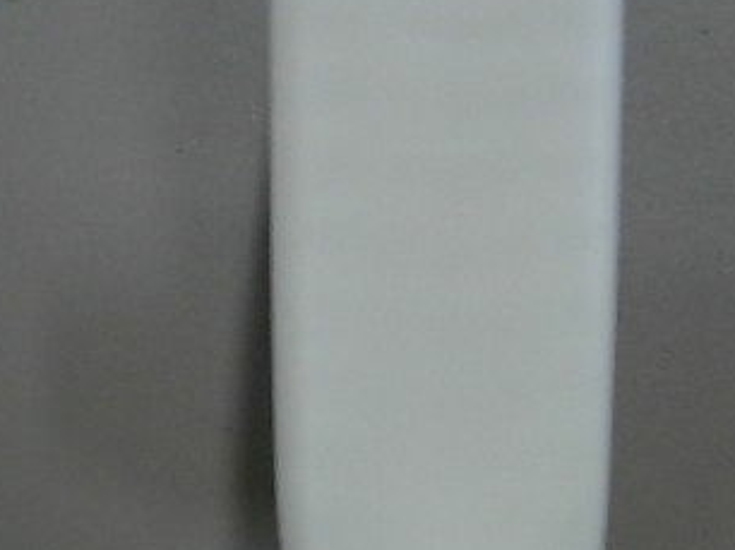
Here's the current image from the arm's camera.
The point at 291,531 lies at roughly 118mm from the camera.
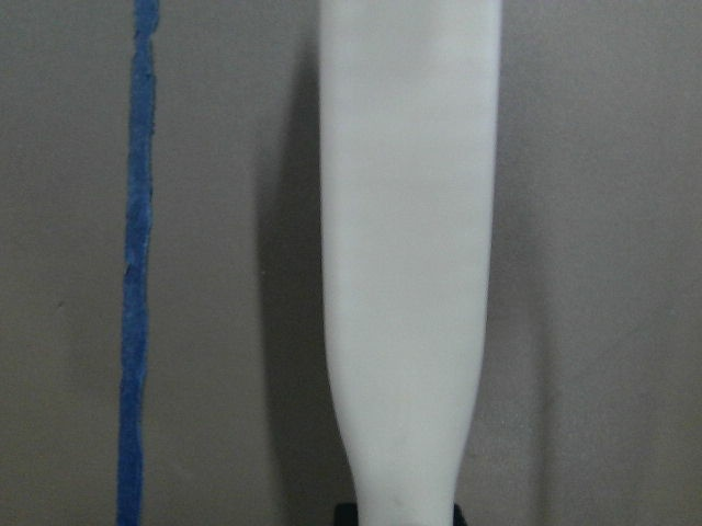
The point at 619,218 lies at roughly 192mm from the camera.
